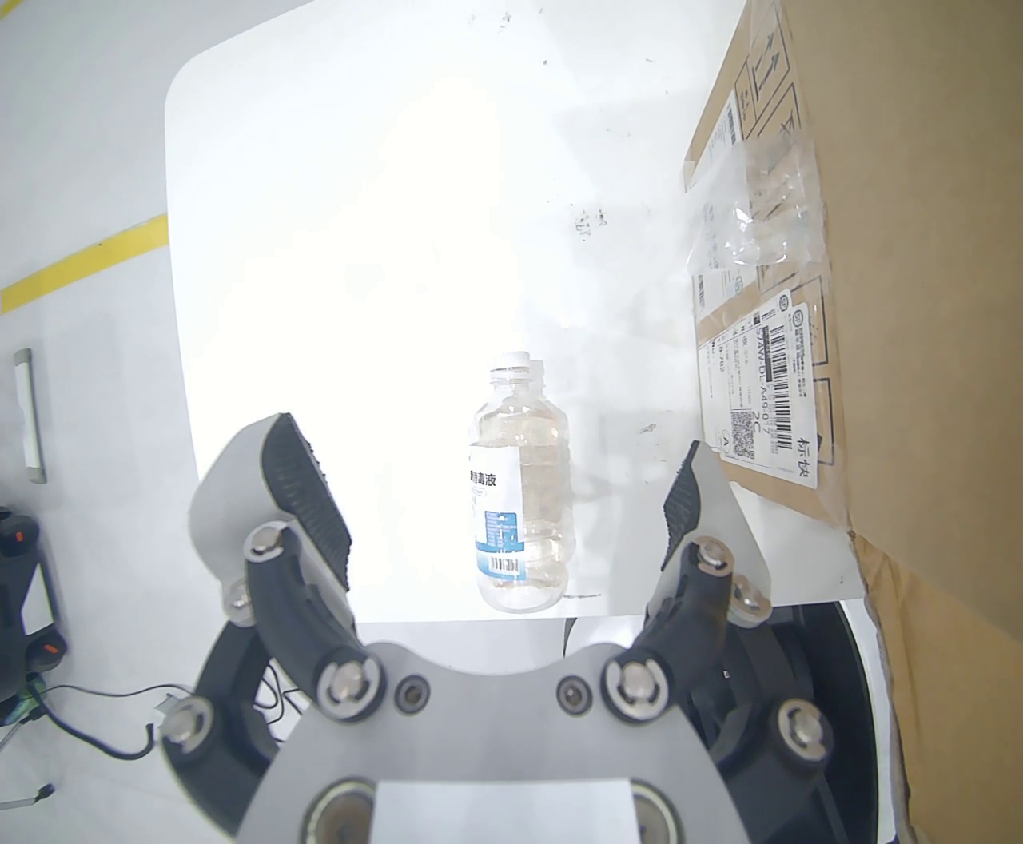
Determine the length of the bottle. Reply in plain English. It's about 7.0 inches long.
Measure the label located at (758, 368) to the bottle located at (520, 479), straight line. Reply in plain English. The distance is about 5.8 inches.
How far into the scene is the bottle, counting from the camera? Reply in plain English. It's roughly 10.0 inches from the lens.
